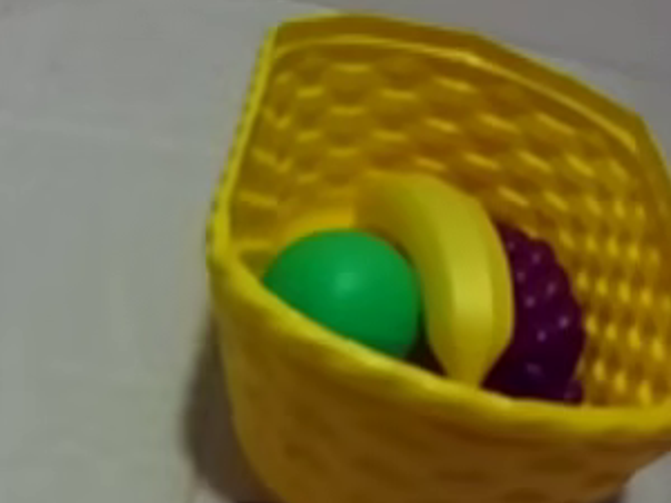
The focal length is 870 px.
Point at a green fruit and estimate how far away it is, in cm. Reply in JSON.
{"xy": [338, 276], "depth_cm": 31.6}
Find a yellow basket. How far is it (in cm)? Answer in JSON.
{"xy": [432, 468], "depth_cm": 25.1}
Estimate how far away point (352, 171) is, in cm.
41.6
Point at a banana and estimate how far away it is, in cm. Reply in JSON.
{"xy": [417, 211], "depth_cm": 33.8}
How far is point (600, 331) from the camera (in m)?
0.351
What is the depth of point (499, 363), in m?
0.334
